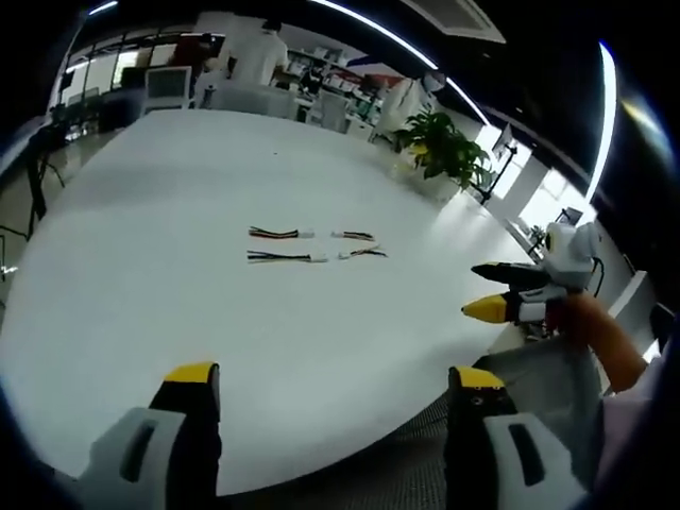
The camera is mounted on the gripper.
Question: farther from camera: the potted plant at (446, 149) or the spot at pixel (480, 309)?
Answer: The potted plant at (446, 149).

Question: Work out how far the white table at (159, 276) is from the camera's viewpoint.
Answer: About 7in.

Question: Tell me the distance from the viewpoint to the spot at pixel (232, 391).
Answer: About 5in.

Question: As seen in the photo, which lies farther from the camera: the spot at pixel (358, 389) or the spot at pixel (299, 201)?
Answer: The spot at pixel (299, 201).

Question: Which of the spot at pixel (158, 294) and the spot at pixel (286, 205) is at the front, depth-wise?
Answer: The spot at pixel (158, 294).

